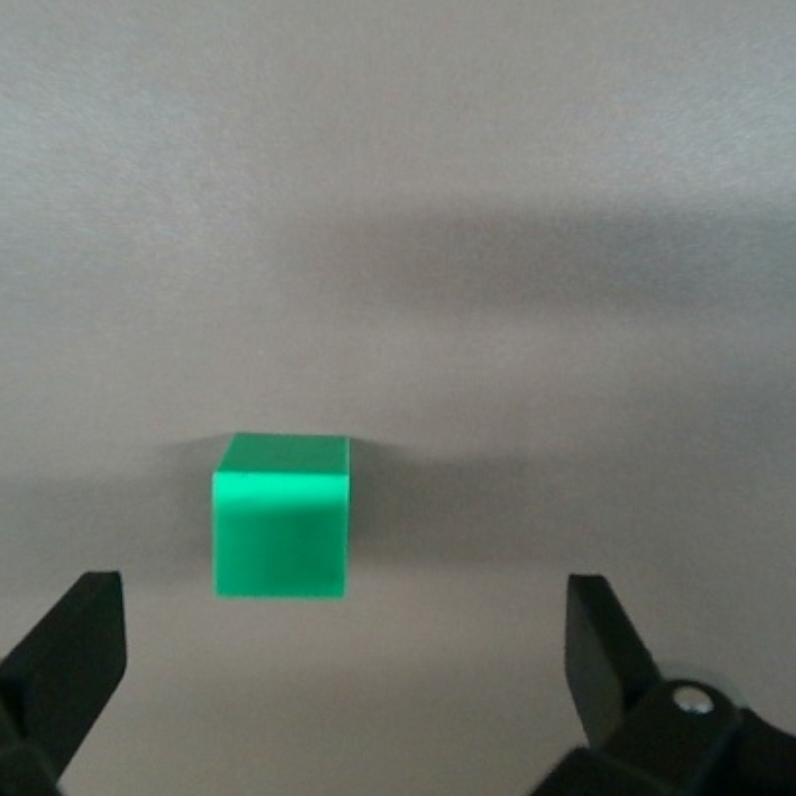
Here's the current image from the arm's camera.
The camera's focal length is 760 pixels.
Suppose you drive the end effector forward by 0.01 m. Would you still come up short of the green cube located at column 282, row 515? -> yes
